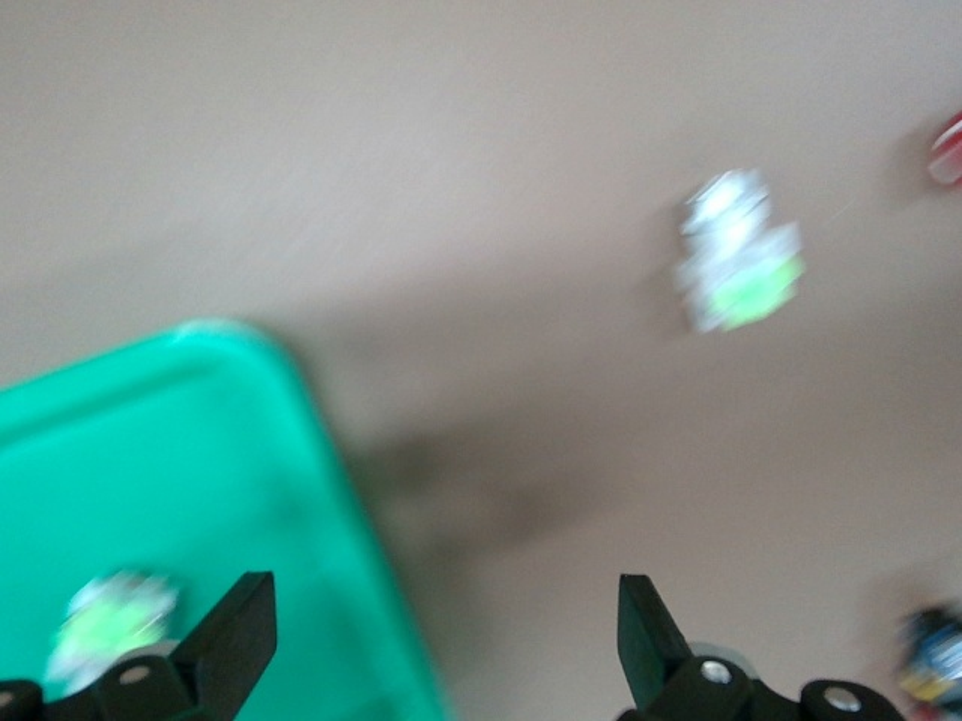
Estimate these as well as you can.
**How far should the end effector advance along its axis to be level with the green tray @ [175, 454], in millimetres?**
108 mm from the fingertips.

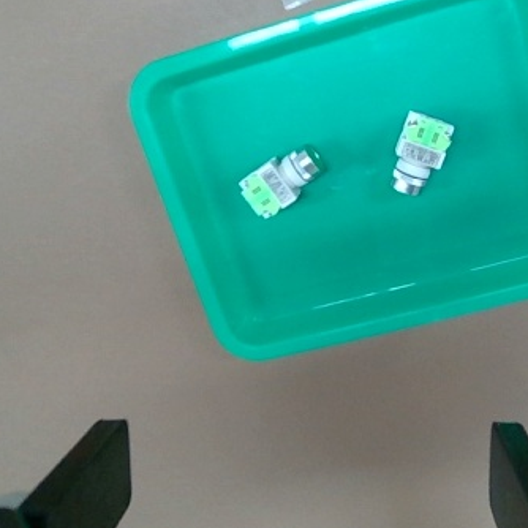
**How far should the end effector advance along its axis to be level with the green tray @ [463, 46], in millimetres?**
330 mm from the fingertips.

